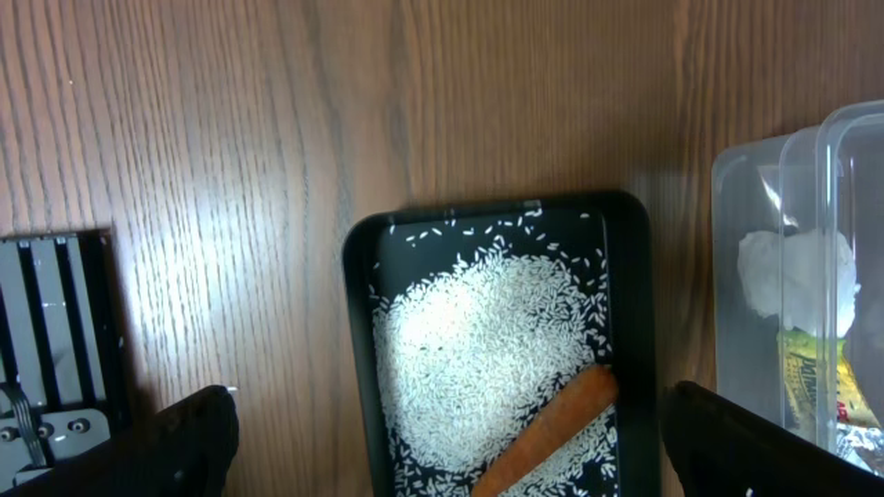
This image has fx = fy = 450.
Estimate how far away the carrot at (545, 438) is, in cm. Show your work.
Physical span ≈ 2.3 cm
Endpoints: (531, 422), (555, 449)
Span in the image = √((555 - 531)² + (449 - 422)²) = 36 px
Depth = focal length × physical span / span in the image = 450 × 2.3 / 36 = 28.8 cm
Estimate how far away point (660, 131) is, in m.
0.311
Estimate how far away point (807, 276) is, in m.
0.253
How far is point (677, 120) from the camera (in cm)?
31.1
